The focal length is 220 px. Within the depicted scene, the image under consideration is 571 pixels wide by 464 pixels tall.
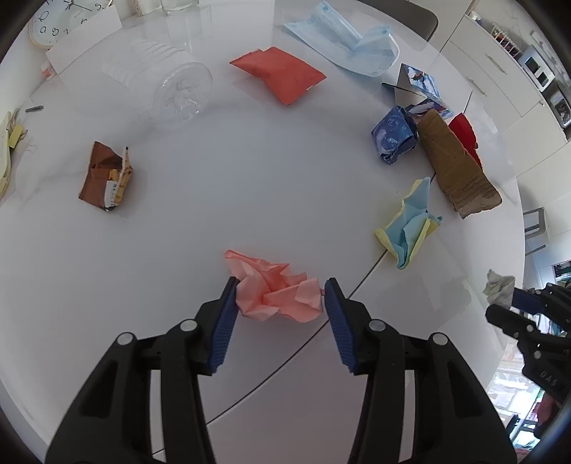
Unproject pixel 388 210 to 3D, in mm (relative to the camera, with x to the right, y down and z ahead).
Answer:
(81, -17, 153)

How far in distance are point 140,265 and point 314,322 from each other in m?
0.12

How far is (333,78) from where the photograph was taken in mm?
189

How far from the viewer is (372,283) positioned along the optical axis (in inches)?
5.43

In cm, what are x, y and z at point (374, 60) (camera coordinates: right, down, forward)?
(10.8, -20.1, 18.1)

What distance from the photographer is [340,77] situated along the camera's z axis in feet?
0.63

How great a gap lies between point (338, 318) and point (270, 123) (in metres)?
0.15

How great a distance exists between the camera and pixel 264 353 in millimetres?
121

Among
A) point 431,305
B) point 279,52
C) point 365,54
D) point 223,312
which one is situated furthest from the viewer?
point 365,54

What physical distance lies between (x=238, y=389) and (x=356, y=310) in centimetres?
9.3

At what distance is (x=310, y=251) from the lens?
0.14 metres

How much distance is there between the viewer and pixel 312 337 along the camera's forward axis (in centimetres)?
12.6

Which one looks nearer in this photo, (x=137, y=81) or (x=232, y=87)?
(x=137, y=81)

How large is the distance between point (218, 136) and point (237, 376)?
0.17 metres

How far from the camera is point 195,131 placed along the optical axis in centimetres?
15.5

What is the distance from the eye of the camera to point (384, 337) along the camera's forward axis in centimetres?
6.8

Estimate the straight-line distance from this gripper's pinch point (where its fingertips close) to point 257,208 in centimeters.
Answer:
5.4

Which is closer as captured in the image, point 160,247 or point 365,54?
point 160,247

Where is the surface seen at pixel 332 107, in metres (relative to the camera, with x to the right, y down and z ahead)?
(0.046, -0.114, 0.175)

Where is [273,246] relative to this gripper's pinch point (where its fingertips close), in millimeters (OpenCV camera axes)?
(-5, -26, 8)

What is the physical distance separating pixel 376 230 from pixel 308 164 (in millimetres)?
69

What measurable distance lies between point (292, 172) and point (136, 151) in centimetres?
13.2

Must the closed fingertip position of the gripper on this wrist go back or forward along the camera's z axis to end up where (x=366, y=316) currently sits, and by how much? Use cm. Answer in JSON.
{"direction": "back", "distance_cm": 4.6}

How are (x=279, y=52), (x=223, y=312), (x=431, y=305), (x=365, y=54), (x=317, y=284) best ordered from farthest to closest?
(x=365, y=54) > (x=279, y=52) > (x=431, y=305) > (x=317, y=284) > (x=223, y=312)

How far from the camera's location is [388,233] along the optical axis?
0.14 metres

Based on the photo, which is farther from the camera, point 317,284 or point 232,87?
point 232,87

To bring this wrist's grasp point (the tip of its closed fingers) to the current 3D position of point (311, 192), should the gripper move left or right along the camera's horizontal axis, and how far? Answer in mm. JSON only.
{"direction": "right", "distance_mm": 21}
